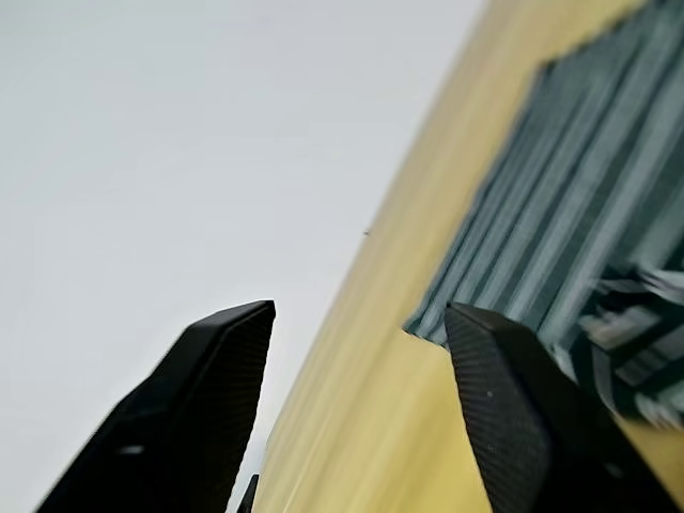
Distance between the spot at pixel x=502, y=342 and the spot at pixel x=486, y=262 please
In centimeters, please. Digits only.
21
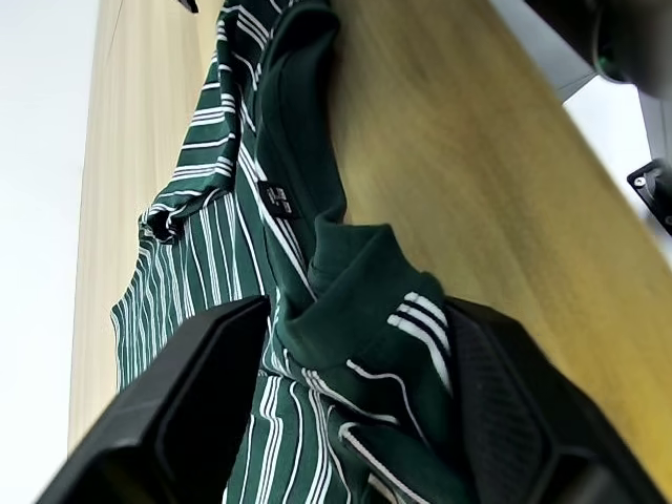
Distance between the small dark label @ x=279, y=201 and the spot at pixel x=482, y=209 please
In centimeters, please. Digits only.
8
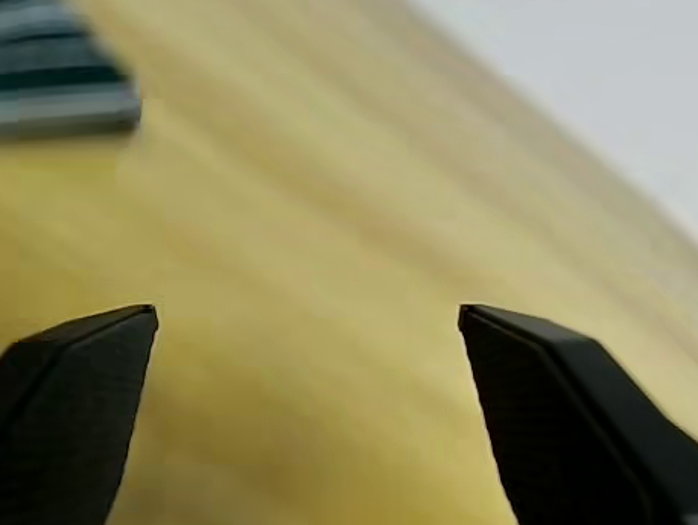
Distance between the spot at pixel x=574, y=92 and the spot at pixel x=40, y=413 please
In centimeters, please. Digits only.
72
